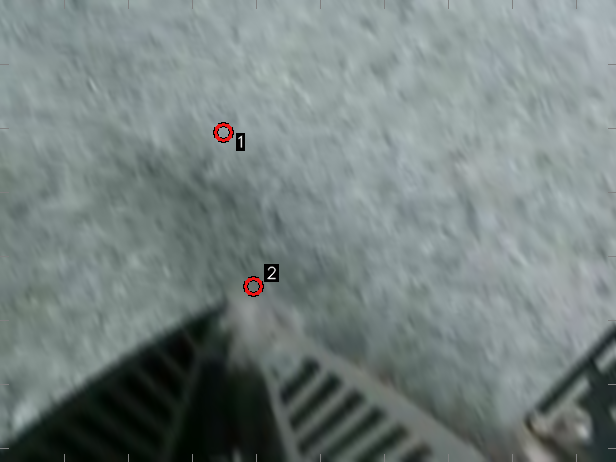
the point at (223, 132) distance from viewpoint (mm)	273
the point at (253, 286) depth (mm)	254
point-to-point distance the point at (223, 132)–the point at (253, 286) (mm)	47
